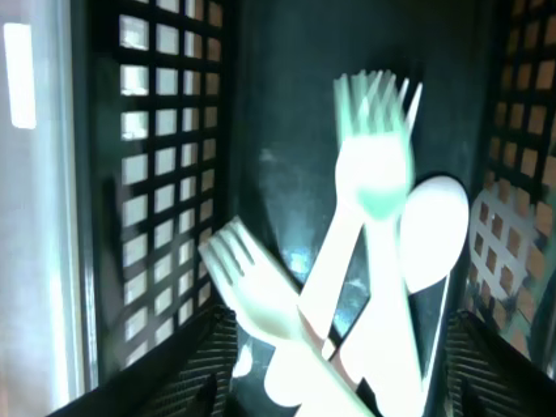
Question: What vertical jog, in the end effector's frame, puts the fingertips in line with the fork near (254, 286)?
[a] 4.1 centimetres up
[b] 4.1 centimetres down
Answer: [b]

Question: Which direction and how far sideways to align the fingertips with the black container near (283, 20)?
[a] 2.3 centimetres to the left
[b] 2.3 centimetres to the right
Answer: [a]

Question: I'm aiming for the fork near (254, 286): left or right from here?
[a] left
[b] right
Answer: [a]

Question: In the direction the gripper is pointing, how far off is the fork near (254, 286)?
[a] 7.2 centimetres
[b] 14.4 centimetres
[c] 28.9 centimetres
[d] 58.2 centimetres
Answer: [a]

